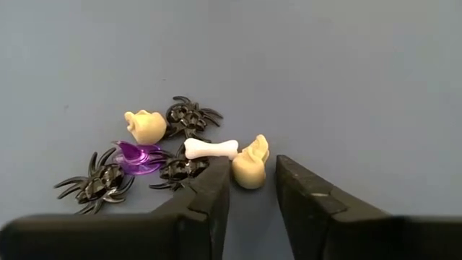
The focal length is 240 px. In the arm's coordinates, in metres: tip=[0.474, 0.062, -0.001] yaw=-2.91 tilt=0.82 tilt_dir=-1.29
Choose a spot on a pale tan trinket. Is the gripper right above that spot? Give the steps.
Pale tan trinket: at (250, 170)
Where the gripper would land: (253, 169)
Error right in the picture ≈ -0.002 m
Error up in the picture ≈ -0.003 m
Picture right, in the arm's axes = (cos(yaw), sin(yaw)) = (cos(-2.91), sin(-2.91)) = (-0.973, -0.230)
Picture up, in the arm's axes = (-sin(yaw), cos(yaw)) = (0.230, -0.973)
Move = error right × picture right + error up × picture up = -0.002 × (-0.973, -0.230) + (-0.003) × (0.230, -0.973) = (0.001, 0.003) m
New position = tip + move = (0.474, 0.062) + (0.001, 0.003) = (0.475, 0.065) m
Distance to move = √(0.001² + 0.003²) = 0.003 m
Lined up (within 0.02 m)? 0.003 < 0.02, so yes
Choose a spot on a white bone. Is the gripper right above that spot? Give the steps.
White bone: at (211, 149)
Where the gripper would land: (253, 169)
Error right in the picture ≈ -0.019 m
Error up in the picture ≈ 0.010 m
Picture right, in the arm's axes = (cos(yaw), sin(yaw)) = (cos(-2.91), sin(-2.91)) = (-0.973, -0.230)
Picture up, in the arm's axes = (-sin(yaw), cos(yaw)) = (0.230, -0.973)
Move = error right × picture right + error up × picture up = -0.019 × (-0.973, -0.230) + 0.010 × (0.230, -0.973) = (0.021, -0.005) m
New position = tip + move = (0.474, 0.062) + (0.021, -0.005) = (0.495, 0.057) m
Distance to move = √(0.021² + (-0.005)²) = 0.022 m
Lined up (within 0.02 m)? 0.022 ≥ 0.02, so no
